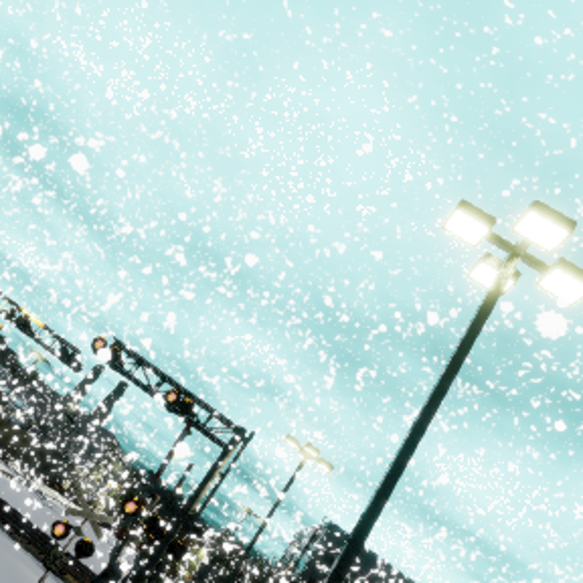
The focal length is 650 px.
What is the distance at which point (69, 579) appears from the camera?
87.7ft

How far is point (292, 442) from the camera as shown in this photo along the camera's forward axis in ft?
96.3

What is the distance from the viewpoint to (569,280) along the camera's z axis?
35.1 feet

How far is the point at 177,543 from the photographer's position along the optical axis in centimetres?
2645

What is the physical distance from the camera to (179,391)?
29825 millimetres

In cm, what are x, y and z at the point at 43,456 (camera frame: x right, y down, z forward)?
(-2593, 1689, 6599)

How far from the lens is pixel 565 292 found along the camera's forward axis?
1100 centimetres

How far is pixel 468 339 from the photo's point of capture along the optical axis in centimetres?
1018

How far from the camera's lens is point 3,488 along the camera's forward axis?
144ft

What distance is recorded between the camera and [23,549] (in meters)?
26.0
